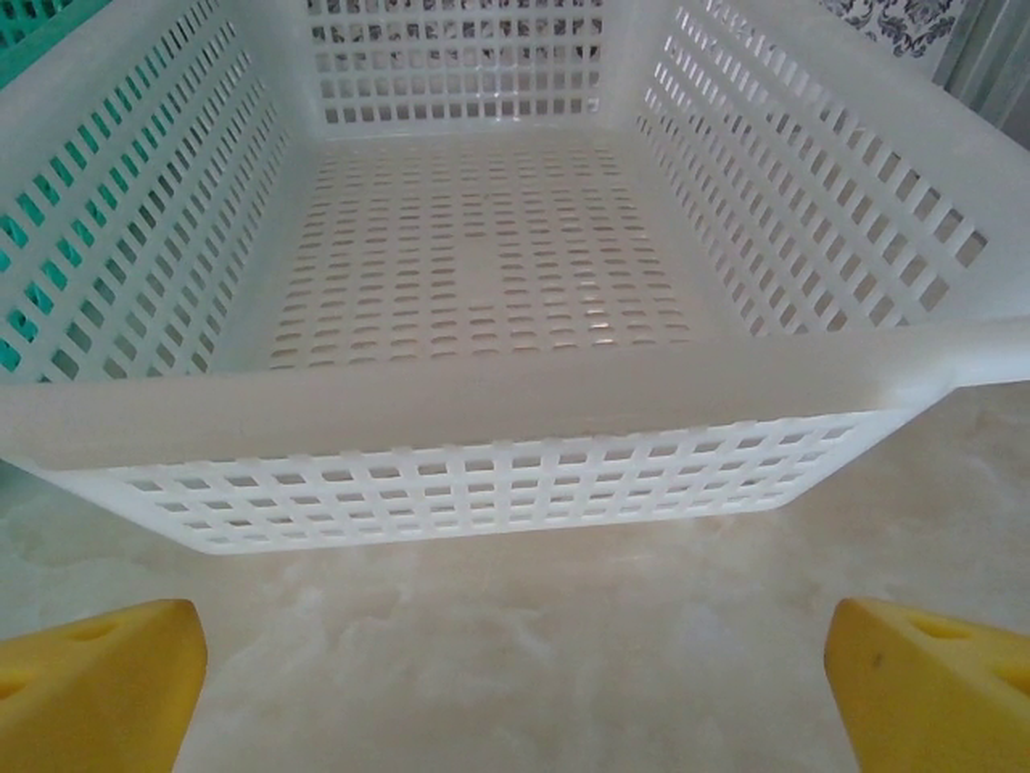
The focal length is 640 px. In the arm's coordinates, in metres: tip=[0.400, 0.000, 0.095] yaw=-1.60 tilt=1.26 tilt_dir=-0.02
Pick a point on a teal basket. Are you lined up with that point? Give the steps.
Teal basket: pixel (44, 31)
Where the gripper would land if it went straight down: below the picture
Gap right in the picture ≈ -0.160 m
Gap up in the picture ≈ 0.196 m
Picture right, in the arm's axes = (cos(yaw), sin(yaw)) = (cos(-1.60), sin(-1.60)) = (-0.029, -1.000)
Picture up, in the arm's axes = (-sin(yaw), cos(yaw)) = (1.000, -0.029)
Move = gap right × picture right + gap up × picture up = -0.160 × (-0.029, -1.000) + 0.196 × (1.000, -0.029) = (0.201, 0.154) m
Target = tip + move = (0.400, 0.000) + (0.201, 0.154) = (0.601, 0.154) m
Distance to move = √(0.201² + 0.154²) = 0.253 m
Lined up (within 0.02 m)? 0.253 ≥ 0.02, so no
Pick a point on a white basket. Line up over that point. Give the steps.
White basket: pixel (456, 266)
Where the gripper would land if it went straight down: below the picture
Gap right in the picture ≈ -0.029 m
Gap up in the picture ≈ 0.208 m
Picture right, in the arm's axes = (cos(yaw), sin(yaw)) = (cos(-1.60), sin(-1.60)) = (-0.029, -1.000)
Picture up, in the arm's axes = (-sin(yaw), cos(yaw)) = (1.000, -0.029)
Move = gap right × picture right + gap up × picture up = -0.029 × (-0.029, -1.000) + 0.208 × (1.000, -0.029) = (0.209, 0.023) m
Target = tip + move = (0.400, 0.000) + (0.209, 0.023) = (0.609, 0.023) m
Distance to move = √(0.209² + 0.023²) = 0.210 m
Lined up before the move (within 0.02 m)? 0.210 ≥ 0.02, so no
